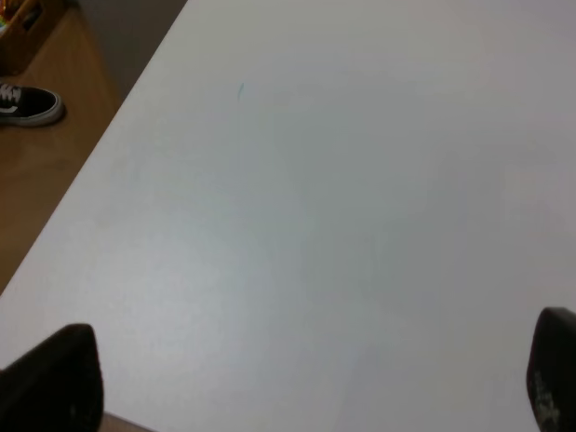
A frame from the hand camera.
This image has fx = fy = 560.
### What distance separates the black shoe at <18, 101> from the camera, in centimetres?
137.6 centimeters

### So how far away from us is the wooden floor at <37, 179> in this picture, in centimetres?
133.8 centimeters

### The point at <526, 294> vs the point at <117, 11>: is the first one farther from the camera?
no

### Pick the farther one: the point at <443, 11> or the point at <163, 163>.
the point at <443, 11>

